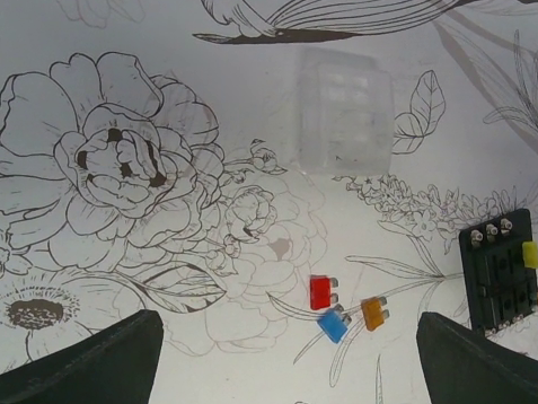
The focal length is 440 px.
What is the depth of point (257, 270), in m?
0.25
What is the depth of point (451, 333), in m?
0.12
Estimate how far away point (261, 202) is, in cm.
25.0
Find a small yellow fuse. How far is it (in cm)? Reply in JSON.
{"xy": [372, 307], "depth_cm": 28.8}
